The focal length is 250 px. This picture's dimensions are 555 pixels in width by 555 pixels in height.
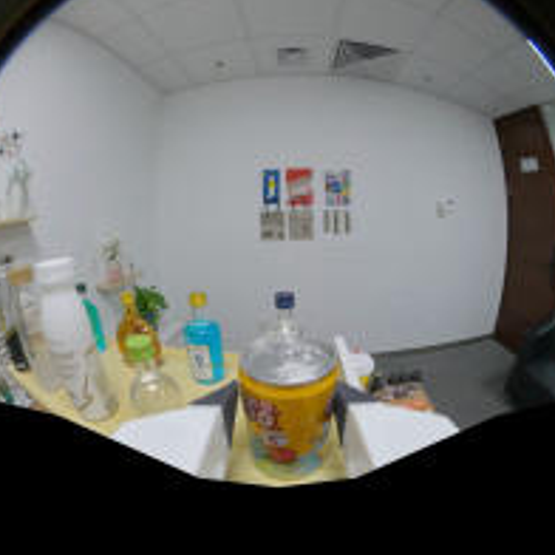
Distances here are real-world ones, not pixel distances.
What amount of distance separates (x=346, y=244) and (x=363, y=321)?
67.4 centimetres

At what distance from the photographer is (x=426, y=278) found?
6.232ft

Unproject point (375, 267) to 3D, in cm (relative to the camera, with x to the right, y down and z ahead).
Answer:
(79.5, -7.4, 190.8)

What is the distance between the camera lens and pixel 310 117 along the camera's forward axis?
168.6 cm

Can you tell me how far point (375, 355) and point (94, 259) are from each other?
7.640ft

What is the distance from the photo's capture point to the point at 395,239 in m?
1.850

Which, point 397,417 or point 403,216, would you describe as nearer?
point 397,417

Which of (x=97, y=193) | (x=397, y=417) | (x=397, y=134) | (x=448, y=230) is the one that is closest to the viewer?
(x=397, y=417)

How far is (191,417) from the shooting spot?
0.084 m

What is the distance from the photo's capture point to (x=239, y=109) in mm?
1696

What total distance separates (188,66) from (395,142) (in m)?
1.836

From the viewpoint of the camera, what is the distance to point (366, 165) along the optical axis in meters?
1.743

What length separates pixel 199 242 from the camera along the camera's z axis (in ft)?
6.380

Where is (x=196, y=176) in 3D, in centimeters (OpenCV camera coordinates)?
(-66.4, -81.8, 183.5)

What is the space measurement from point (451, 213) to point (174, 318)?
269.4 cm

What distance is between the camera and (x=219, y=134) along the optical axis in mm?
1752

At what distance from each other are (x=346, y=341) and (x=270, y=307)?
733 mm

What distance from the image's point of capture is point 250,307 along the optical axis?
2.035 metres

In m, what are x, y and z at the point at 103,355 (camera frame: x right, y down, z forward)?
(-0.252, 0.117, 0.280)

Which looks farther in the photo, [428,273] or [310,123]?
[428,273]

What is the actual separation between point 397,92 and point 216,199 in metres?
1.934

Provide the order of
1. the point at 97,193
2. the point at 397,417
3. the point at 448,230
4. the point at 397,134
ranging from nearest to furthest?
the point at 397,417, the point at 97,193, the point at 397,134, the point at 448,230

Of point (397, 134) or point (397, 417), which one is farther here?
point (397, 134)
